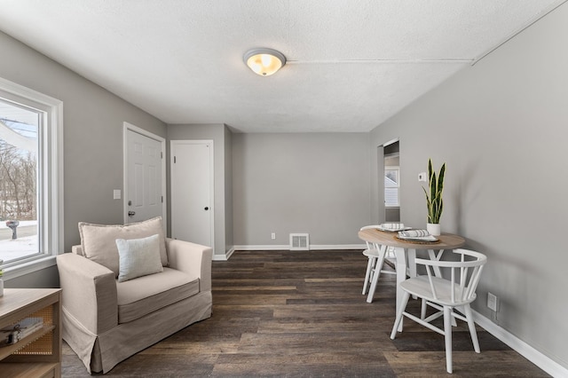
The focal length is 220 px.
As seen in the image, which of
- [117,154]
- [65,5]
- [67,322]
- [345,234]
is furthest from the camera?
[345,234]

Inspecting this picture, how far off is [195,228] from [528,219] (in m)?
3.95

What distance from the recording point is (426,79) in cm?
230

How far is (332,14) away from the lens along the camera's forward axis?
1.43 m

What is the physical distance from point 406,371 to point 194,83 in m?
3.05

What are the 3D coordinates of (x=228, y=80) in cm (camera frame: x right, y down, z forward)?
(-57, -112, 228)

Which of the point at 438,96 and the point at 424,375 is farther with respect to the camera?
the point at 438,96

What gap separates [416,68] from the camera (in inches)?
82.3

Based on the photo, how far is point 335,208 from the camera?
174 inches

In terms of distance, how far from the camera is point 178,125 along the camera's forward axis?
3.81 meters

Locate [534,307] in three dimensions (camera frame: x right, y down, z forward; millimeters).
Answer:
(1727, 816, 1532)

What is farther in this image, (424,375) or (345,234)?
(345,234)

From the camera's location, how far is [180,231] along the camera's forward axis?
3.81 meters

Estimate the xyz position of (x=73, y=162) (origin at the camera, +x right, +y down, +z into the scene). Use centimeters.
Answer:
(-199, -25, 210)

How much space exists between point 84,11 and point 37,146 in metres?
1.21

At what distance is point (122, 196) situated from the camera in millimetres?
2740

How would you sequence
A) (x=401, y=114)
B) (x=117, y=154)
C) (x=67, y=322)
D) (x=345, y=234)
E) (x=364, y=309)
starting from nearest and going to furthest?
(x=67, y=322) < (x=364, y=309) < (x=117, y=154) < (x=401, y=114) < (x=345, y=234)

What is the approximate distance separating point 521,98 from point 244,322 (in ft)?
9.24

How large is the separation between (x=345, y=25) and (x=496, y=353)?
257cm

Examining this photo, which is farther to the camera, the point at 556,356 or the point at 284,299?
the point at 284,299

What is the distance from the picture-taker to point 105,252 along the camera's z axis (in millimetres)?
1920

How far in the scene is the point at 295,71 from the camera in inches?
83.4

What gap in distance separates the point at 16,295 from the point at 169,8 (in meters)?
1.86
